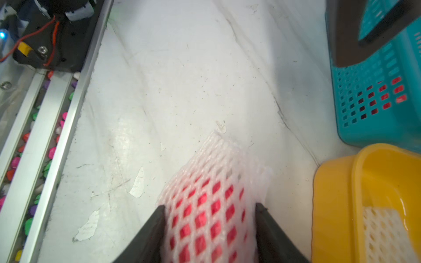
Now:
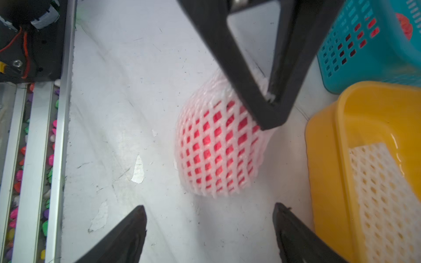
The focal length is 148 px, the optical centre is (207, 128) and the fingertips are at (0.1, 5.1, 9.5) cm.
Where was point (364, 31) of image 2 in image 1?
[390, 93]
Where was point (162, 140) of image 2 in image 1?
[169, 156]
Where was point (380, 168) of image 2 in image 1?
[390, 238]
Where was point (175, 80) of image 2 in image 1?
[193, 97]
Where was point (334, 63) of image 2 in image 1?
[352, 114]
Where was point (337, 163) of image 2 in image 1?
[347, 225]
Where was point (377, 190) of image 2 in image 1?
[386, 261]
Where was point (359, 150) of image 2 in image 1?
[370, 213]
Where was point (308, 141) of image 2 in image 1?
[316, 189]
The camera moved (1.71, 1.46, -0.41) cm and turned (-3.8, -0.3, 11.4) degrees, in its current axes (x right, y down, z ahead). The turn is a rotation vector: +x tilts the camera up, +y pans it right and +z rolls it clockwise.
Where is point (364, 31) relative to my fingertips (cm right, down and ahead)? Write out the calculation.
Same point in image 1: (390, 93)
Lens distortion: small
Without the rotation = (390, 93) rotated by (3.8, 0.3, -11.4) degrees = (385, 45)
Parallax in x = 385 - 364 = 21 px
Pixels from centre = 385 - 207 = 178 px
Depth = (focal length × move right - pixels from centre × move ahead) / parallax = (148 × 1.71 - 178 × (-0.41)) / 21 = (253.08 - (-72.98)) / 21 = 326.06 / 21 = 15.5 cm
Right of the camera ≈ 16.6 cm
Down from the camera ≈ -9.6 cm
Offset = (right, down, depth) - fingertips = (16.6, -9.6, 15.5) - (0.1, 5.1, 9.5) = (16.5, -14.7, 6.0) cm
Between the fingers? no
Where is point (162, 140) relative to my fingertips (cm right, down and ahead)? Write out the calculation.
Same point in image 1: (169, 156)
Lens distortion: small
Without the rotation = (169, 156) rotated by (3.8, 0.3, -11.4) degrees = (175, 153)
Parallax in x = 175 - 162 = 13 px
Pixels from centre = 175 - 207 = -32 px
Depth = (focal length × move right - pixels from centre × move ahead) / parallax = (148 × 1.71 - (-32) × (-0.41)) / 13 = (253.08 - 13.12) / 13 = 239.96 / 13 = 18.5 cm
Right of the camera = (x - centre x) × depth / focal length = (162 - 207) × 18.5 / 148 = -5.6 cm
Down from the camera = (y - centre y) × depth / focal length = (140 - 128) × 18.5 / 148 = 1.5 cm
Offset = (right, down, depth) - fingertips = (-5.6, 1.5, 18.5) - (0.1, 5.1, 9.5) = (-5.7, -3.6, 9.0) cm
Between the fingers? no
